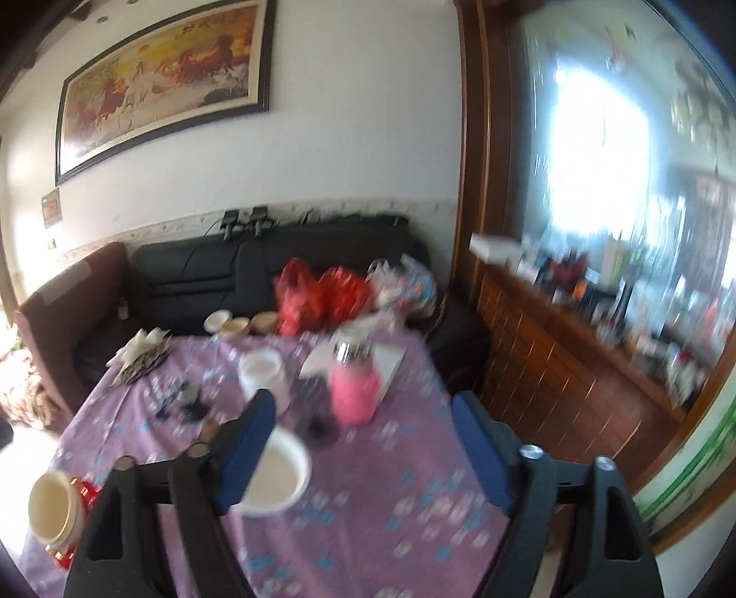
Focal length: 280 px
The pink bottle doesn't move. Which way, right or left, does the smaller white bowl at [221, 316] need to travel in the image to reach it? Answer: right
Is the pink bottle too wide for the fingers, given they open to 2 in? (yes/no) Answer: yes
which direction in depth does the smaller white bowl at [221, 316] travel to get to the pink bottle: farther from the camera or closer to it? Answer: closer
